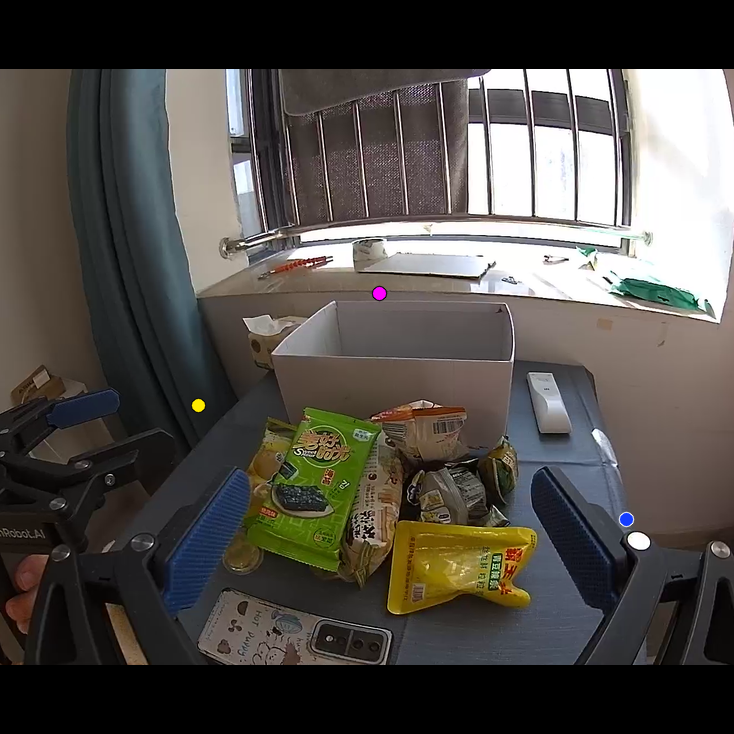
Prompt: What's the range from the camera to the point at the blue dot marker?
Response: 0.258 meters

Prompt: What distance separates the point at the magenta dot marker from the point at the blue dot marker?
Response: 0.531 meters

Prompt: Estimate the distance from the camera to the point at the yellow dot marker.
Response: 0.793 meters

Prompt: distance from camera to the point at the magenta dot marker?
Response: 0.617 meters

